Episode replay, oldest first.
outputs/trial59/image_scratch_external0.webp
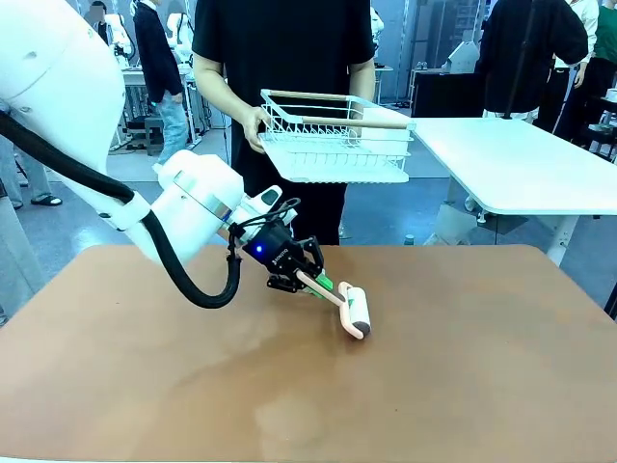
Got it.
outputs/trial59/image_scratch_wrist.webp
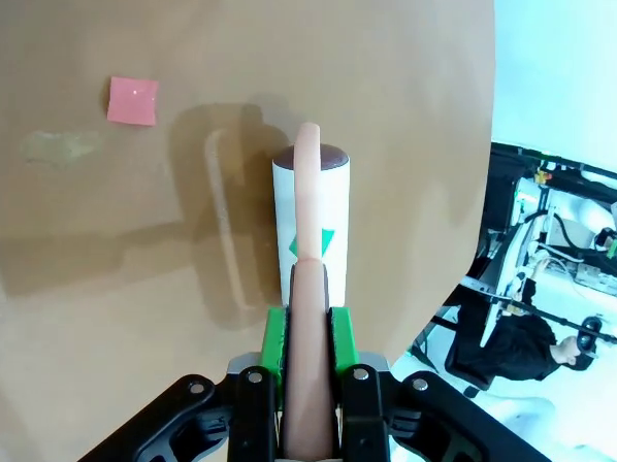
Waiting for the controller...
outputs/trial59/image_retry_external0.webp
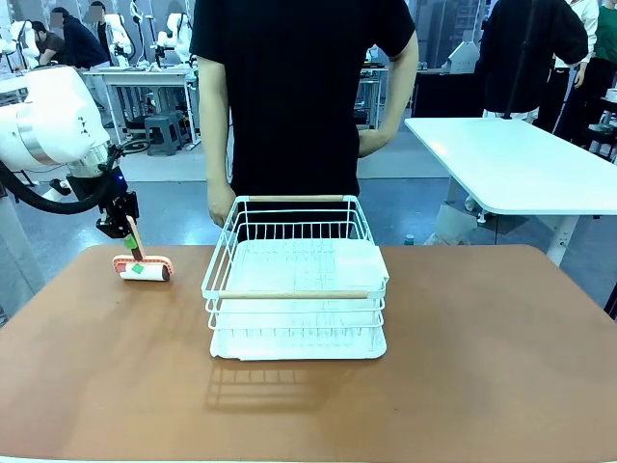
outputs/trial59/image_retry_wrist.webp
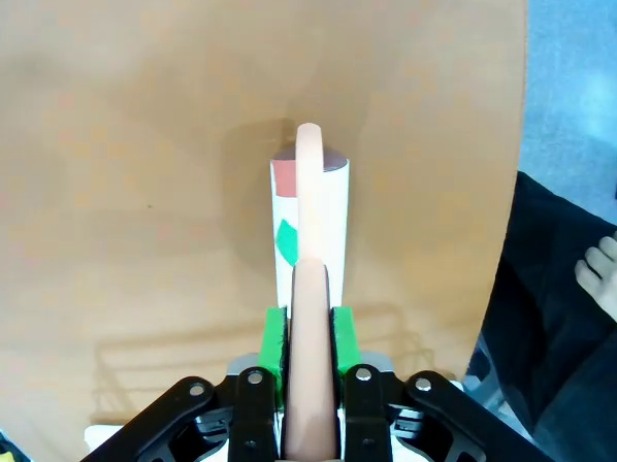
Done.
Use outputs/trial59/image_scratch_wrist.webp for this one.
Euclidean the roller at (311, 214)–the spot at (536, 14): 49.9 inches
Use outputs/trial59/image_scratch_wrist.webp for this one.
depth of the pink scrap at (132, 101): 5.5 inches
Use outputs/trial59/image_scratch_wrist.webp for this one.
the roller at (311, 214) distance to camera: 6.1 inches
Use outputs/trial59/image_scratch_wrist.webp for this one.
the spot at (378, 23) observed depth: 9.9 inches
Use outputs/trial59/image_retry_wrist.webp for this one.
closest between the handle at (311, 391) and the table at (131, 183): The handle
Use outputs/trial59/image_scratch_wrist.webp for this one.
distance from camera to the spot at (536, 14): 35.7 inches
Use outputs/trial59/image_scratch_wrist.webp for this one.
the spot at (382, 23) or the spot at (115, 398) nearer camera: The spot at (115, 398)
